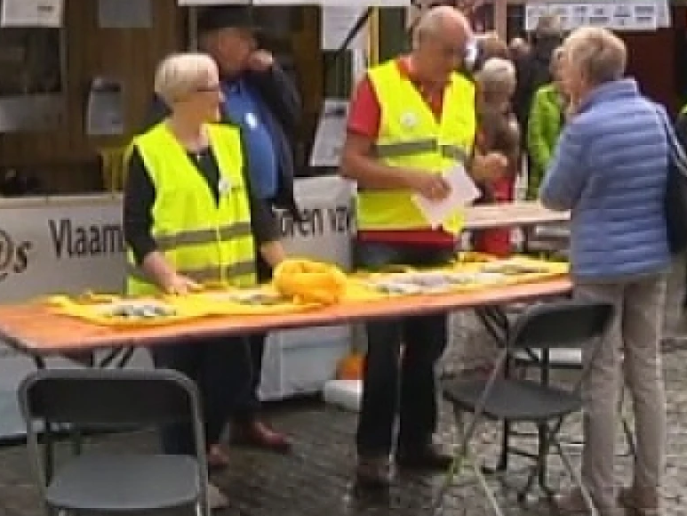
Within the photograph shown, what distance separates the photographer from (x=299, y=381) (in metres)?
7.30

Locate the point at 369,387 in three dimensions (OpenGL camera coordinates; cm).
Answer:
(10, -50, -576)

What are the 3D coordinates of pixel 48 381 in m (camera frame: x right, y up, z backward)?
(-0.80, -0.34, -4.10)

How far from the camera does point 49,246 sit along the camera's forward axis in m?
6.52

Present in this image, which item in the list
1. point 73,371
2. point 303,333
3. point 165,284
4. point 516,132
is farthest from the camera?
point 516,132

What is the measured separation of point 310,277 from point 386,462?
1.04 m

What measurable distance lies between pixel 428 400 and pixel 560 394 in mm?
768

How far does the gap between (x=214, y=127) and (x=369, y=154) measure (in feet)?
2.14

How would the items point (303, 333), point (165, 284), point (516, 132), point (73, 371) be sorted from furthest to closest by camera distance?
point (516, 132) → point (303, 333) → point (165, 284) → point (73, 371)

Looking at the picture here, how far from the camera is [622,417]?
651cm

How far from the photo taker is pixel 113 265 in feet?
22.0

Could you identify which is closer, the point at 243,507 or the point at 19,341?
the point at 19,341

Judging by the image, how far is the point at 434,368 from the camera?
597 centimetres

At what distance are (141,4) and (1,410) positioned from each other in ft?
7.78

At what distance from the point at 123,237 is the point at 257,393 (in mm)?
1322

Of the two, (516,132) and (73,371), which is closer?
(73,371)

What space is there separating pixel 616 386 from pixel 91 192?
3.20m

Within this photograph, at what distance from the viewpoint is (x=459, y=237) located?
6188mm

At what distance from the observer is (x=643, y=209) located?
17.2ft

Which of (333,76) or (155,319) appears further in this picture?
(333,76)

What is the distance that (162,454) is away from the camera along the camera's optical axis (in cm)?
482

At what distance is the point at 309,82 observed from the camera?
7.81 meters

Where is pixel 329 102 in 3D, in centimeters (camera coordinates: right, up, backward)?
(-7, 77, -741)
